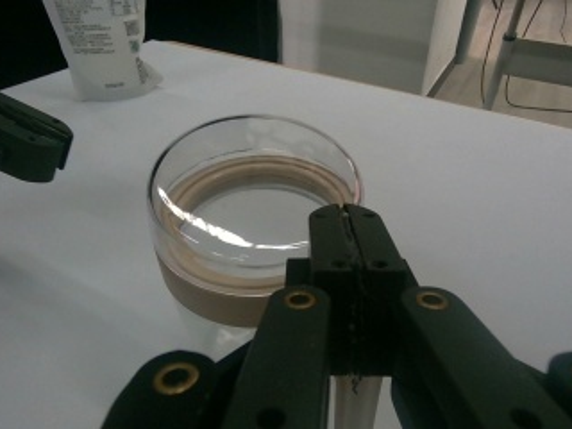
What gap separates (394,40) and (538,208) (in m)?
1.53

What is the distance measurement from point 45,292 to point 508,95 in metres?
2.22

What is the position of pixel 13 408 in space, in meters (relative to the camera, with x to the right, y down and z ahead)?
(-0.129, 0.092, 0.192)

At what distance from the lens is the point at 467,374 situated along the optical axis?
0.05m

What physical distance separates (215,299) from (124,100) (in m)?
0.41

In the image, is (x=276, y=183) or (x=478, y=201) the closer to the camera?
(x=276, y=183)

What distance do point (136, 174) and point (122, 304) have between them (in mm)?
140

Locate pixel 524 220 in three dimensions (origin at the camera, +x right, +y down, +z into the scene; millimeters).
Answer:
(177, 5, 276)

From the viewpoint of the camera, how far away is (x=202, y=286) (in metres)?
0.11

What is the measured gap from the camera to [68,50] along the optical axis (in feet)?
1.39

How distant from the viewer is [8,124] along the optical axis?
0.642ft

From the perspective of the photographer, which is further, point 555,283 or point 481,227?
point 481,227

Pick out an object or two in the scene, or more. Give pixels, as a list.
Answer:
- jar [243,269]

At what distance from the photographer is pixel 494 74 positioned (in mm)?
1487

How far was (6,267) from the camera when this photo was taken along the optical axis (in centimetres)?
26.1

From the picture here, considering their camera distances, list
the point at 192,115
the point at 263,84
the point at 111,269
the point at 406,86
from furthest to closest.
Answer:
the point at 406,86 → the point at 263,84 → the point at 192,115 → the point at 111,269

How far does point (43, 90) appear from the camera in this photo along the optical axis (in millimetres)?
479

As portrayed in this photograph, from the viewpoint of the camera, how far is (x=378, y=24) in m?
1.60
